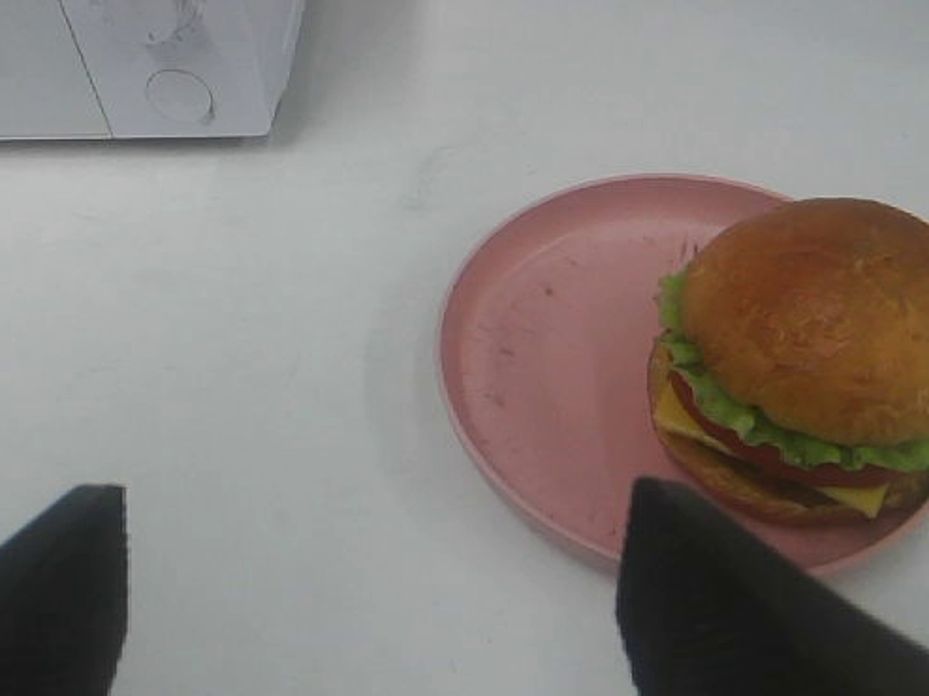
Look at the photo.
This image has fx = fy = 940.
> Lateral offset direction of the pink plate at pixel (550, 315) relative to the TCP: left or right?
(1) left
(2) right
2
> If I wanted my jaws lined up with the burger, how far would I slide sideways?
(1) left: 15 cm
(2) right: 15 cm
2
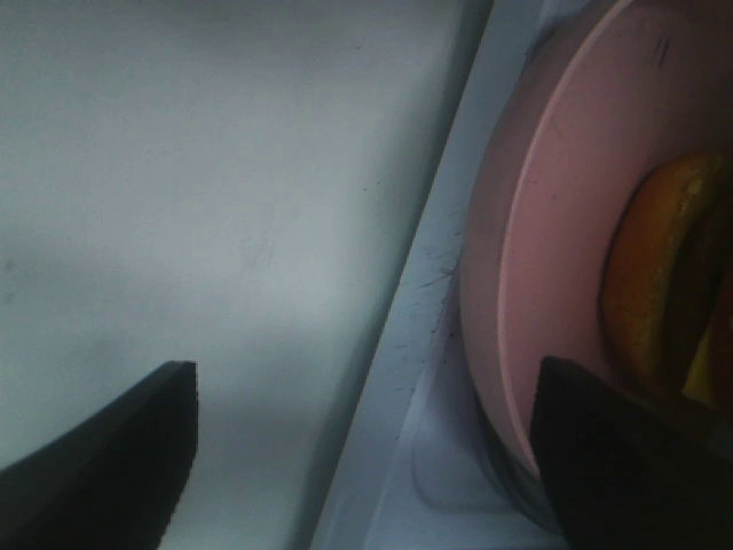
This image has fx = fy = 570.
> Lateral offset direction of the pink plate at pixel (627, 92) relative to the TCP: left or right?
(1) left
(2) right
2
